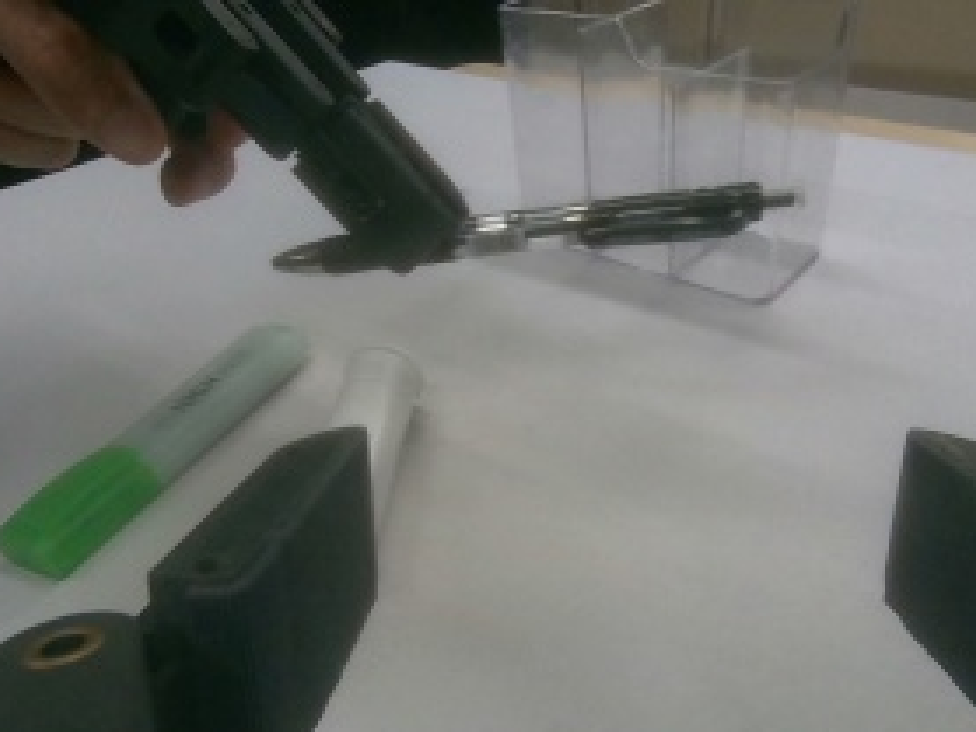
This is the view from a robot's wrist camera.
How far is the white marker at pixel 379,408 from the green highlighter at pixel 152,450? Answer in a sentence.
The direct distance between the white marker at pixel 379,408 and the green highlighter at pixel 152,450 works out to 2.9 inches.
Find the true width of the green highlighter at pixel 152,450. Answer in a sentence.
The real width of the green highlighter at pixel 152,450 is roughly 0.9 inches.
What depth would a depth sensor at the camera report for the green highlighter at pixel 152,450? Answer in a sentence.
The picture puts the green highlighter at pixel 152,450 at a depth of 9.3 inches.
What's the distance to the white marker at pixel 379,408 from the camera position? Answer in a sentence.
From the viewpoint of this photo, the white marker at pixel 379,408 is 9.1 inches away.
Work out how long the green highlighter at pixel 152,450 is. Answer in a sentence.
End to end, the green highlighter at pixel 152,450 spans about 4.6 inches.
